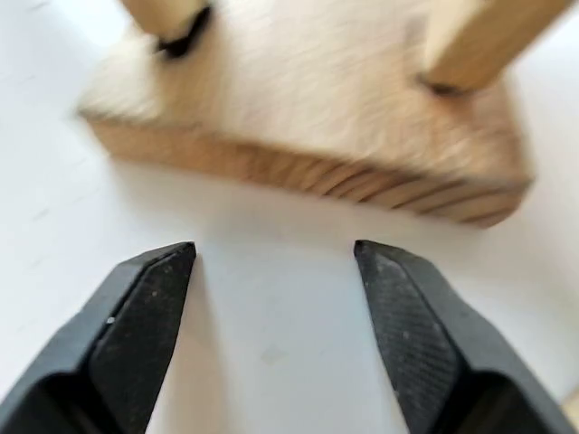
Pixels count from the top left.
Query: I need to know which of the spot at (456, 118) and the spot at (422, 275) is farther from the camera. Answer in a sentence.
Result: It would be the spot at (456, 118).
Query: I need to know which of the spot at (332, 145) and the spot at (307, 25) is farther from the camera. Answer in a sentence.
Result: It would be the spot at (307, 25).
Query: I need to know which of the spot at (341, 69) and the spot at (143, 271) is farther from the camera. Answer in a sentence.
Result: It would be the spot at (341, 69).
